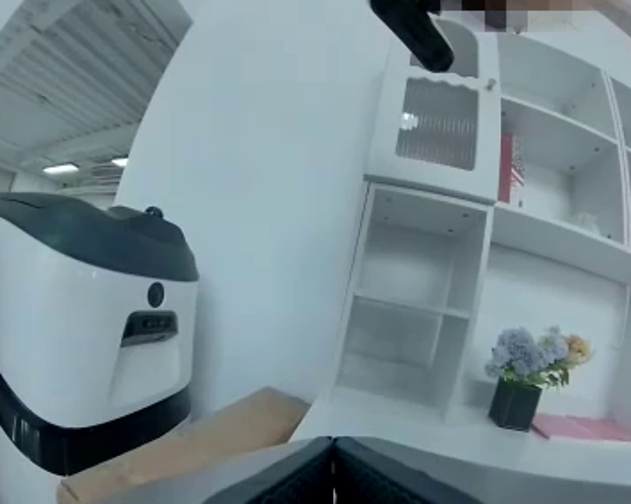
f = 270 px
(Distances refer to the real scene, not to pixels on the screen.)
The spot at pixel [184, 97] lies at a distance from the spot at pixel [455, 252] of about 130 cm.
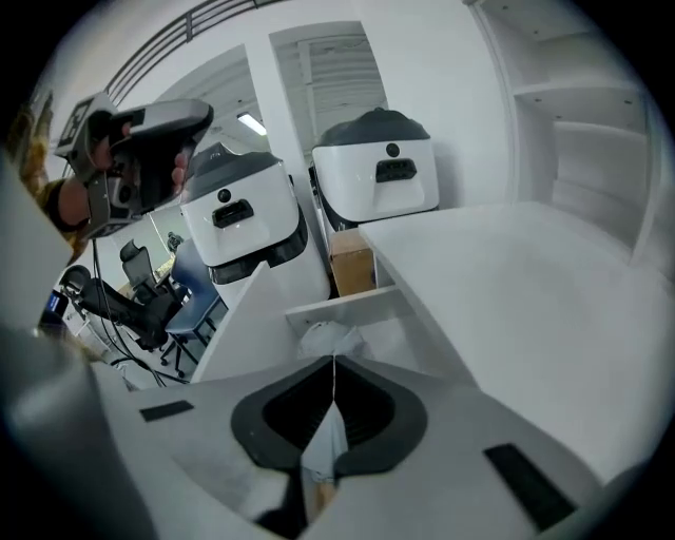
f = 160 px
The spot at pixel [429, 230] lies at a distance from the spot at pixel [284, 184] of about 63 cm.
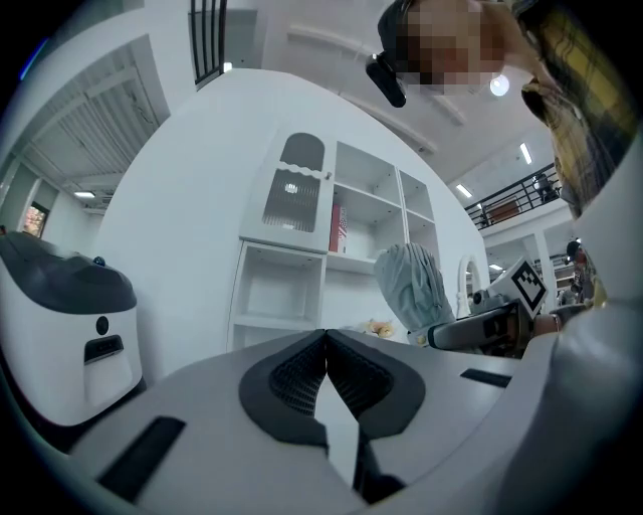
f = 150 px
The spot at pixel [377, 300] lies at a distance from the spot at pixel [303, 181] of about 72 cm.
